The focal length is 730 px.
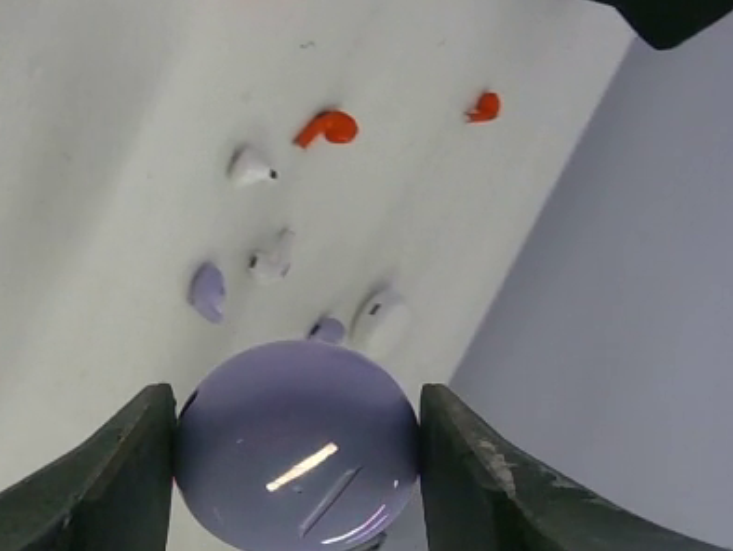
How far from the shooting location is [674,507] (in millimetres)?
743

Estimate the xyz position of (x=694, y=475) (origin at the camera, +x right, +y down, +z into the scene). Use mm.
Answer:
(326, 200, 741)

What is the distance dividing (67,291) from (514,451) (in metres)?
0.185

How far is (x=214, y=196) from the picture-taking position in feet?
0.948

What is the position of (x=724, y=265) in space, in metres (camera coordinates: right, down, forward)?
(0.361, -0.010, 0.762)

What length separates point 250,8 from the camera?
0.846 feet

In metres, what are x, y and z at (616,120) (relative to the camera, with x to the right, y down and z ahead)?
(0.272, -0.169, 0.823)

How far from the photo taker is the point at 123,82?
0.732 ft

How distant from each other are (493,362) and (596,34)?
36.1 cm

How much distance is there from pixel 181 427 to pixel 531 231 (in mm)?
750

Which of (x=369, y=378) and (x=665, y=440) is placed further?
(x=665, y=440)

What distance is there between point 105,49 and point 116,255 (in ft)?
0.246

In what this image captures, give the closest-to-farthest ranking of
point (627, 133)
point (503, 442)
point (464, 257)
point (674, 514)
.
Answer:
point (503, 442)
point (464, 257)
point (674, 514)
point (627, 133)

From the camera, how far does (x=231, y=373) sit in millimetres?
137

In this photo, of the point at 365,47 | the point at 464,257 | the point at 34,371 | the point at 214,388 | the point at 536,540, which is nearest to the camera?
the point at 536,540

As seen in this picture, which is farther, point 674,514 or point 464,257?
point 674,514

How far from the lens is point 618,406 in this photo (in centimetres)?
77.7

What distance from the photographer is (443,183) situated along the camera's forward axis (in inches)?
19.60

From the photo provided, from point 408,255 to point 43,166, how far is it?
319mm

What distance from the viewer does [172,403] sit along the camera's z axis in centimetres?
13.2

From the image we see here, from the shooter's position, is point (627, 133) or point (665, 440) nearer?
point (665, 440)

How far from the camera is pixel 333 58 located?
31.8cm

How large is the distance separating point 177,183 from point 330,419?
6.24 inches
